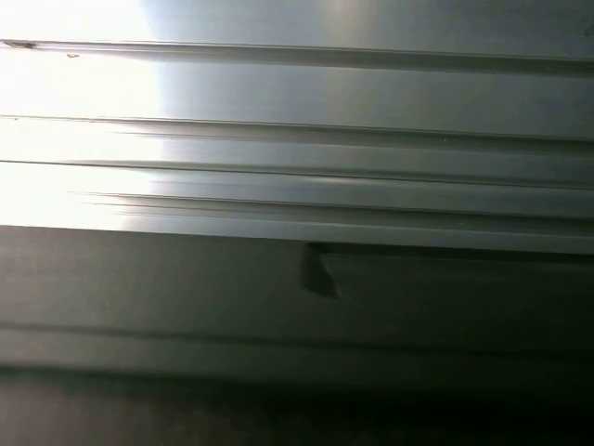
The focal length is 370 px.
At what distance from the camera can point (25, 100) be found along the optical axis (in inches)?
7.82

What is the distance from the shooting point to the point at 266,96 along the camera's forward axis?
19.2 cm

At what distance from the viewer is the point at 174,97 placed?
19.6cm
